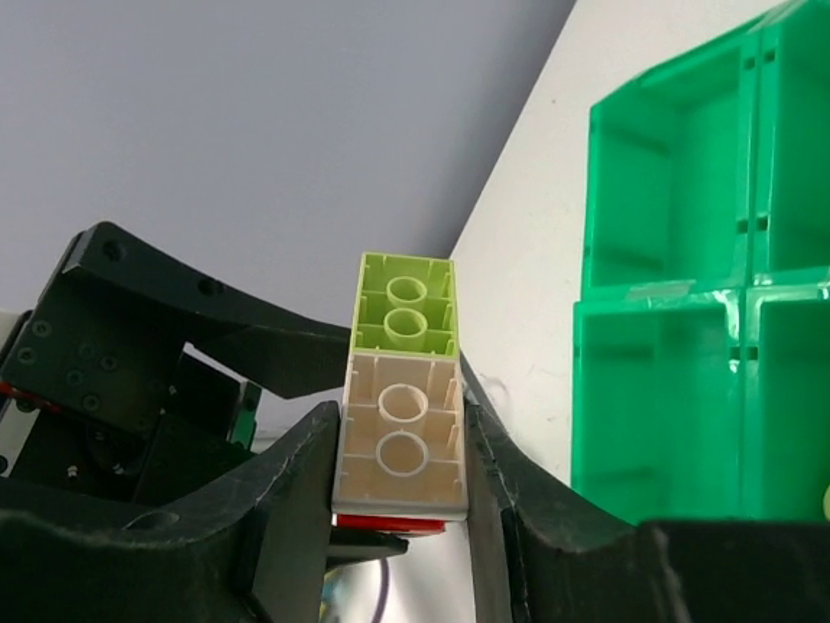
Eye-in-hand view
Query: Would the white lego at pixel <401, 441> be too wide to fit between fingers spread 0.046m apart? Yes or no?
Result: no
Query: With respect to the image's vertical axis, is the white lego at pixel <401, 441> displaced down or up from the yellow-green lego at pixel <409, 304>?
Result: down
